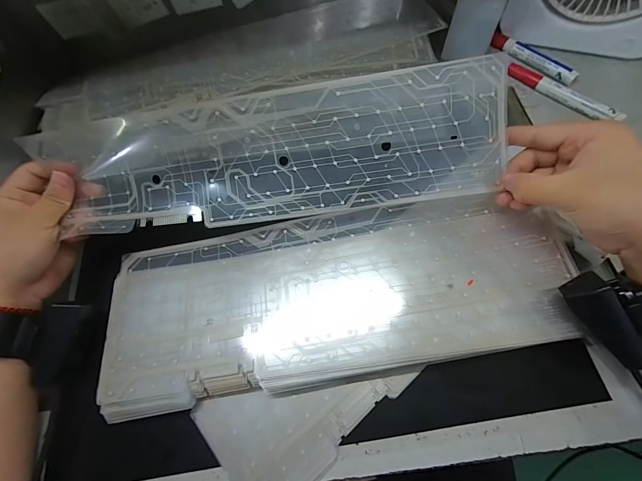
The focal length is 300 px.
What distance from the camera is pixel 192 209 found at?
0.293 m

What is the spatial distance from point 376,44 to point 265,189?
216 millimetres

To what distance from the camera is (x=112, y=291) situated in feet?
0.989

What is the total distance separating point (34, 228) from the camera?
27.1cm

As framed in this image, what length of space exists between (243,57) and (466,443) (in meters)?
0.449

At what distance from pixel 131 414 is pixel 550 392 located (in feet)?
1.159

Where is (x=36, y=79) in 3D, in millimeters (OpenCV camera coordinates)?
(-361, -204, 386)

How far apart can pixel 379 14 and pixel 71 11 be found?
37.9cm

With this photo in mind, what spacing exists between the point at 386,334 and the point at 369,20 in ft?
1.182

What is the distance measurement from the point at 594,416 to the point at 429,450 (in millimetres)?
137

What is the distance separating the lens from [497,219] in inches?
11.47

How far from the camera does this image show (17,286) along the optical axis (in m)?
0.264

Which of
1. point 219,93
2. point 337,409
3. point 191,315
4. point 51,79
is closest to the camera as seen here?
point 337,409

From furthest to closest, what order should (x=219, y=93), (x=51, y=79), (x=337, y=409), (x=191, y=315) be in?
(x=51, y=79) > (x=219, y=93) > (x=191, y=315) > (x=337, y=409)

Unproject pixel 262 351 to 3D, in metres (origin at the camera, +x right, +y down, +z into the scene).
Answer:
(-0.050, 0.095, 0.260)

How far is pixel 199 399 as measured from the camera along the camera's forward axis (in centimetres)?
26.5

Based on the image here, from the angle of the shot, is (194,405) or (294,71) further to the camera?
(294,71)

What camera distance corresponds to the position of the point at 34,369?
26.2 centimetres

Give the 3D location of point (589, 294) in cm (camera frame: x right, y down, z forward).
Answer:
(19.9, 4.0, 22.6)

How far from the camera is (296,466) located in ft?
0.807

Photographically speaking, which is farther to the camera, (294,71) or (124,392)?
(294,71)

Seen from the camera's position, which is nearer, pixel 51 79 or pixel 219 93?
pixel 219 93

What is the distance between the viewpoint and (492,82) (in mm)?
255
